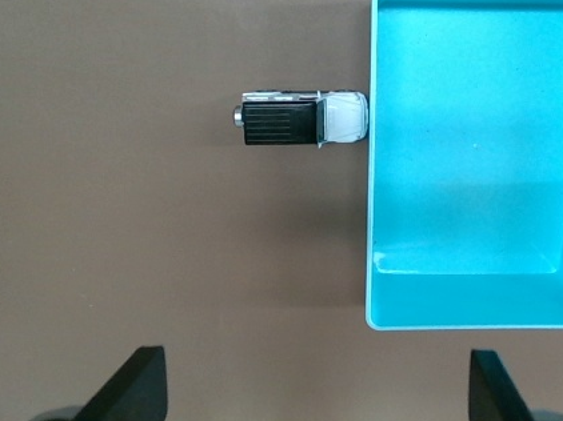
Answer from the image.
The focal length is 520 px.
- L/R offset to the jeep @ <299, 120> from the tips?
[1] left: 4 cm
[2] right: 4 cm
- 1
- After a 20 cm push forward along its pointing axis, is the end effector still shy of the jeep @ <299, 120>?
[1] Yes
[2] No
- 1
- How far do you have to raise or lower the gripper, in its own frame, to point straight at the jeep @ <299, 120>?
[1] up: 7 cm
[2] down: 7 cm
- 1
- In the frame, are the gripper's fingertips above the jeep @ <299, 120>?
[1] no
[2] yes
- 1
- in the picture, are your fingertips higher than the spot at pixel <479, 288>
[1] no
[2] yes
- 1
